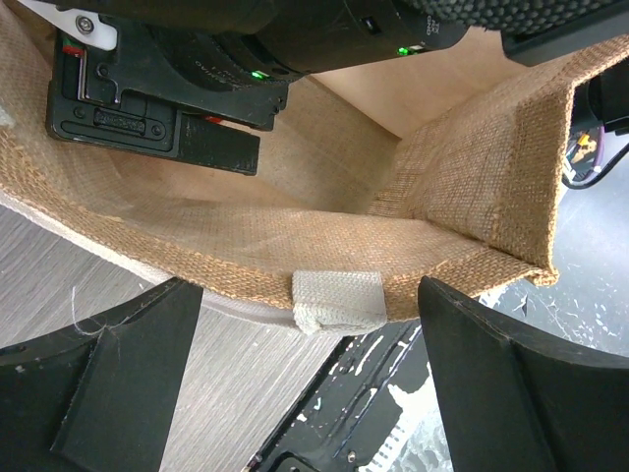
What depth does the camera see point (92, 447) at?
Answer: 79 mm
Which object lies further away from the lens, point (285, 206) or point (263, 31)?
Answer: point (285, 206)
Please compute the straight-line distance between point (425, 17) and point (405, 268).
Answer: 103 mm
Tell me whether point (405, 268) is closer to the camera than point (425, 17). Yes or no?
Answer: no
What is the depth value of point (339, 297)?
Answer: 145 mm
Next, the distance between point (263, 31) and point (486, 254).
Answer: 125 mm
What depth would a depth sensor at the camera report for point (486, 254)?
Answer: 166 mm
